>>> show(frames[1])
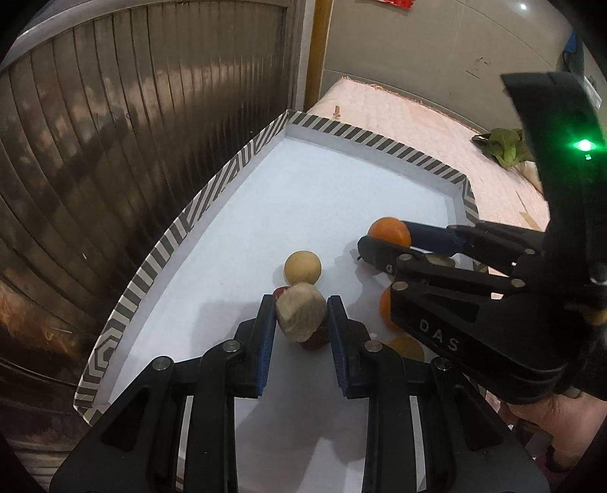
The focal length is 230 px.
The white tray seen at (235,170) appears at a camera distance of 18.4 cm.
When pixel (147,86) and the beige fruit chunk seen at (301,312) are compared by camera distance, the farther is pixel (147,86).
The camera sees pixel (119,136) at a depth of 16.5 cm.
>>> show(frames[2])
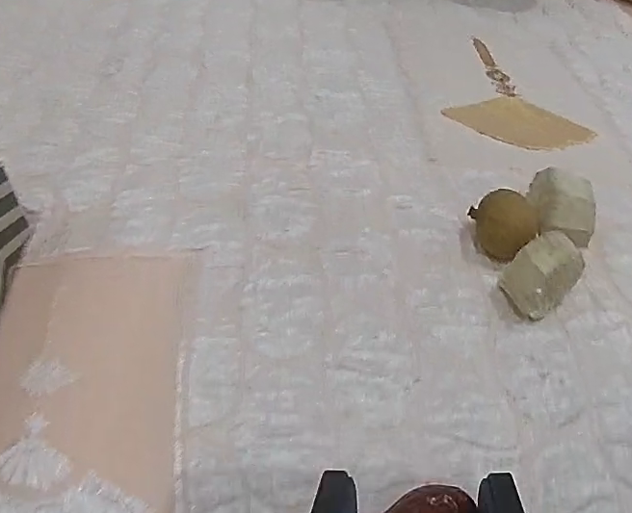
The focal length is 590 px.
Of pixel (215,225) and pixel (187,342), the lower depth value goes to pixel (187,342).
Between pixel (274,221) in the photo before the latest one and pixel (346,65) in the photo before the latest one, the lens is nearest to pixel (274,221) in the photo before the latest one.
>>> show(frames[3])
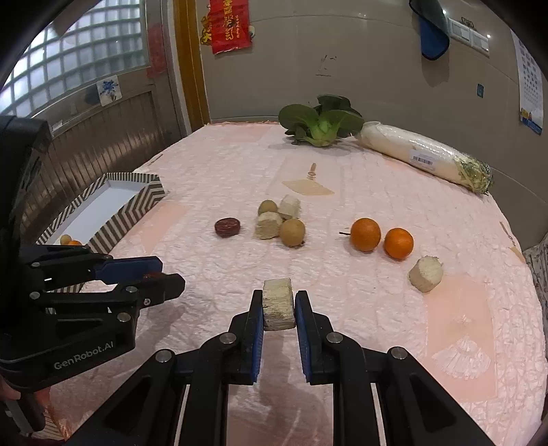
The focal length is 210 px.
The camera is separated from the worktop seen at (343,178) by 31.0 cm.
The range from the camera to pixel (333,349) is 6.9 cm.
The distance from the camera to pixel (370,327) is 14.9 cm.
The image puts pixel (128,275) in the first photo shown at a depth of 24.1 cm.
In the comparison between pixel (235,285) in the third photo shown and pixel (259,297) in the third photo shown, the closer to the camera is pixel (259,297) in the third photo shown.
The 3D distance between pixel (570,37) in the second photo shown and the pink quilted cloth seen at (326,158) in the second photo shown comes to 21.0 cm.
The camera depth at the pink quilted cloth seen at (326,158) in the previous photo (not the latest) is 24.9 cm.
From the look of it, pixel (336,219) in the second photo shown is 22.5 cm from the camera.
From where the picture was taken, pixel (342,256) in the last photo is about 20.4 cm away.
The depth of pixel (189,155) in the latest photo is 42.8 cm.
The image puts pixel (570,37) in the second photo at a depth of 34.3 cm.
